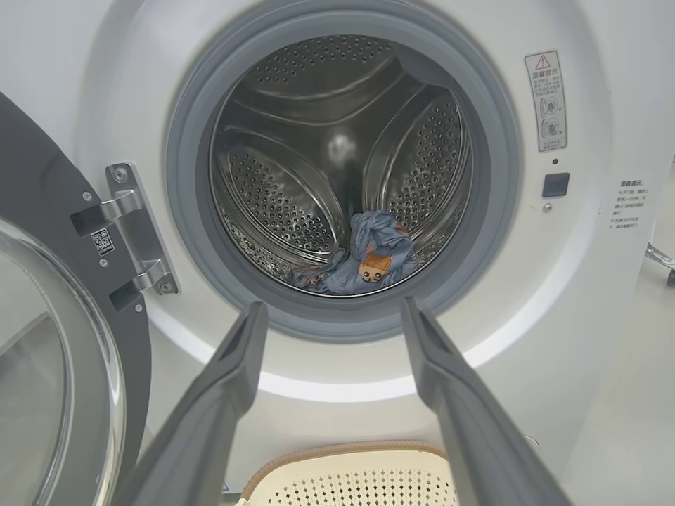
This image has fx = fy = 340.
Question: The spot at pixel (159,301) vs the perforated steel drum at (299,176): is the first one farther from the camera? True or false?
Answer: false

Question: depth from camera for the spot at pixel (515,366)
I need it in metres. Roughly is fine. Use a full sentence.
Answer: The spot at pixel (515,366) is at a depth of 0.39 metres.

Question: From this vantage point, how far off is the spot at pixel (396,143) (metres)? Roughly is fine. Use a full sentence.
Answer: In this image, the depth of the spot at pixel (396,143) is roughly 0.63 metres.

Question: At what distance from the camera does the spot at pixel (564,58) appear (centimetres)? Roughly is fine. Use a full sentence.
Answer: From where the picture was taken, the spot at pixel (564,58) is about 27 centimetres away.

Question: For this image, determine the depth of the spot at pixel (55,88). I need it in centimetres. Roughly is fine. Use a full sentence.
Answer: Seen from the camera, the spot at pixel (55,88) lies at a depth of 27 centimetres.

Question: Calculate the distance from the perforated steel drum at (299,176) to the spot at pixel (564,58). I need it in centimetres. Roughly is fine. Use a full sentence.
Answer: As the crow flies, the perforated steel drum at (299,176) to the spot at pixel (564,58) is 47 centimetres.

